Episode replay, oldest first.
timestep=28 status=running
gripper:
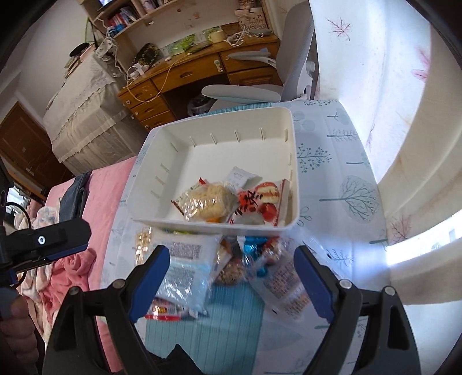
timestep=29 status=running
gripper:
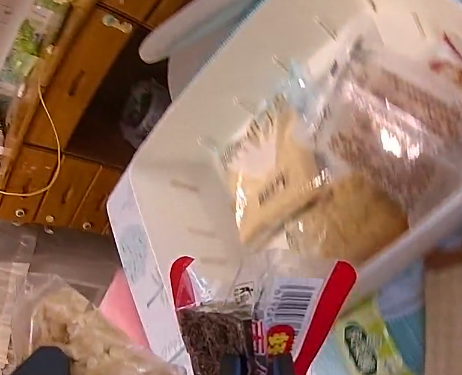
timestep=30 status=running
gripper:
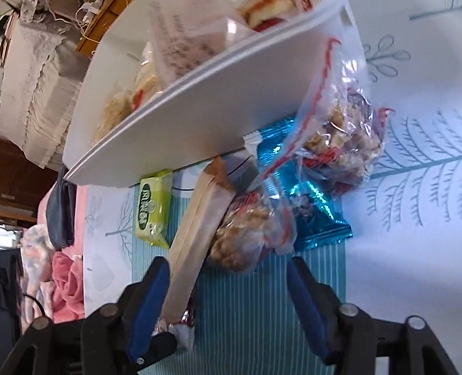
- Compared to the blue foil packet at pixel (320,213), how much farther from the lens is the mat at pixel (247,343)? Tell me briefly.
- 2.3cm more distance.
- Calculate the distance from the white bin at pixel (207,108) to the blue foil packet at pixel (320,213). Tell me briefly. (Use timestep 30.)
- The distance is about 8.1cm.
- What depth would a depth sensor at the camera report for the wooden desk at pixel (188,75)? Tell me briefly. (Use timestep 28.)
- About 90.0cm from the camera.
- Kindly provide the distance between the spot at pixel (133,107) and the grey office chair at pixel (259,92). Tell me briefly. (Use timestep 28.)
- 116.1cm or so.
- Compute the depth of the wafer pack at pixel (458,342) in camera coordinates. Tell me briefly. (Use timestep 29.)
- That's 18.8cm.
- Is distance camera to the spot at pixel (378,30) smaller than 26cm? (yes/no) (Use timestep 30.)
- Yes.
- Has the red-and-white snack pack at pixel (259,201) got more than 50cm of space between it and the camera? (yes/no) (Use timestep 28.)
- No.
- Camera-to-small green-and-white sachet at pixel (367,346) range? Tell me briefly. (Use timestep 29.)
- Roughly 23.9cm.
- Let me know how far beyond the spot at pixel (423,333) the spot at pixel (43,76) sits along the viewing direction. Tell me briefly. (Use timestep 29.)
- The spot at pixel (43,76) sits 74.4cm further back.
